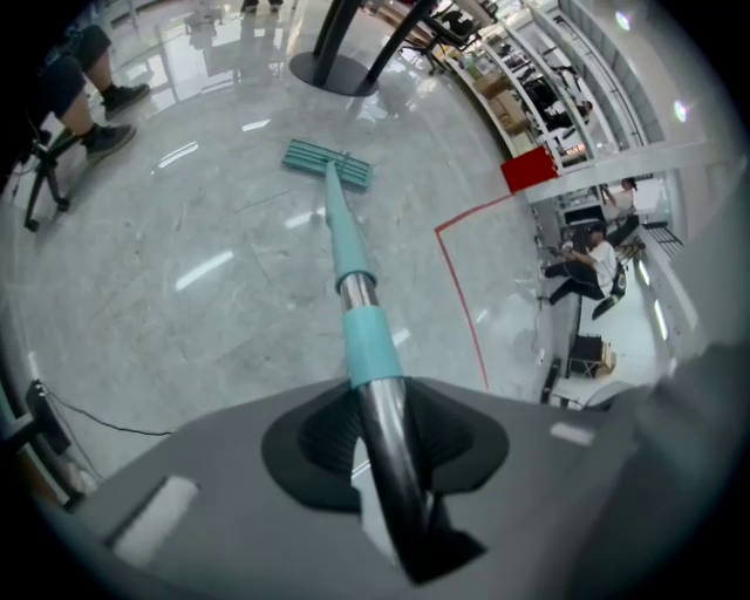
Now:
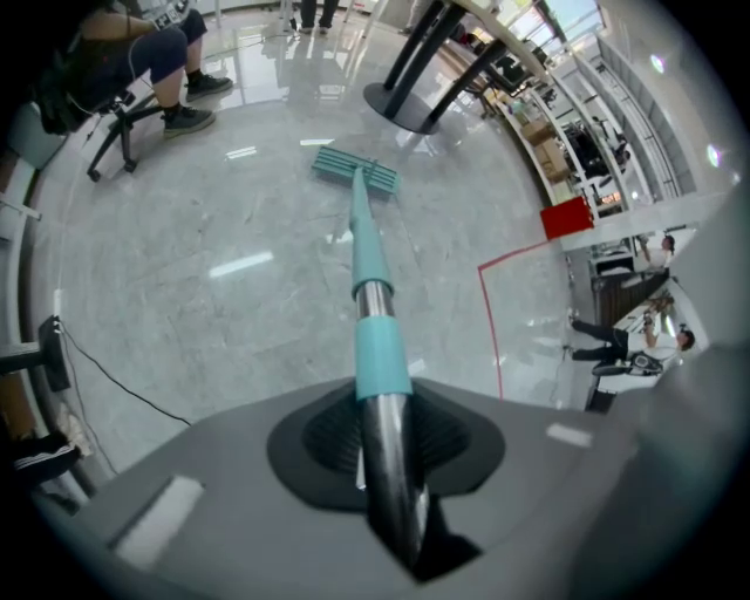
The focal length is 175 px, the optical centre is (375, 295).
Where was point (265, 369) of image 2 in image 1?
[227, 375]
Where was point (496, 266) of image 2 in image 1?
[455, 226]
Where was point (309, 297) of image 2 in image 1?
[252, 292]
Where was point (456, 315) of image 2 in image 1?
[416, 283]
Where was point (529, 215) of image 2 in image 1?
[488, 169]
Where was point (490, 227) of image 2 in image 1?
[445, 186]
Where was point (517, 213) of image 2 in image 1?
[475, 169]
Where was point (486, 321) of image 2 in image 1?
[451, 284]
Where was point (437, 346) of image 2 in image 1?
[400, 317]
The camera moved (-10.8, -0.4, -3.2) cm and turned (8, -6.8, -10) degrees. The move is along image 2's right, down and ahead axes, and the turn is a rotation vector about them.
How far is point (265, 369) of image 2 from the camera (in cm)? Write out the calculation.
Same point in image 1: (227, 375)
Lens distortion: too large to triangulate
Depth by eye ≈ 49.8 cm
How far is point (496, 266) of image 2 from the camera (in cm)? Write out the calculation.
Same point in image 1: (455, 226)
Lens distortion: too large to triangulate
Depth by eye ≈ 94.9 cm
